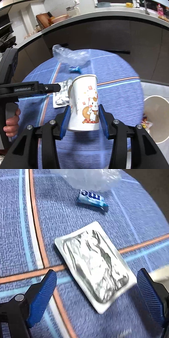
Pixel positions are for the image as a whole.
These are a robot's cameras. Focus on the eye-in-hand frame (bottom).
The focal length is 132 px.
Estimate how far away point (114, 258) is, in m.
0.163
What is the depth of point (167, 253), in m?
0.229
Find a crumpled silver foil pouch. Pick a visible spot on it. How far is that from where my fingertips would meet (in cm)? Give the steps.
Where the fingertips would meet: pixel (97, 272), depth ≈ 13.1 cm
Crumpled silver foil pouch: pixel (94, 265), depth ≈ 14.4 cm
Forward = object depth - fingertip depth = 14.4 - 13.1 = 1.3 cm
Right of the fingertips ≈ -0.3 cm
Down from the fingertips ≈ -0.5 cm
Distance = √(forward² + right² + down²) = √(1.3² + (-0.3)² + (-0.5)²) = 1.4 cm
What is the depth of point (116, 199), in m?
0.232
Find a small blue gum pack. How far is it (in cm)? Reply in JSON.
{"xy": [92, 198], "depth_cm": 18.6}
